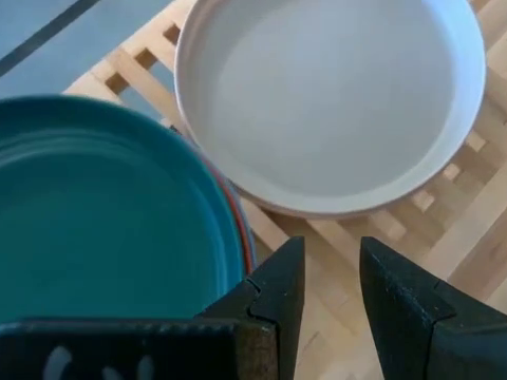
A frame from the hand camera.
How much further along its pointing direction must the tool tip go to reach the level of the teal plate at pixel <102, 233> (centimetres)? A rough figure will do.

About 6 cm, forward only.

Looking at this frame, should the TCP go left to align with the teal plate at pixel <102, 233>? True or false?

True.

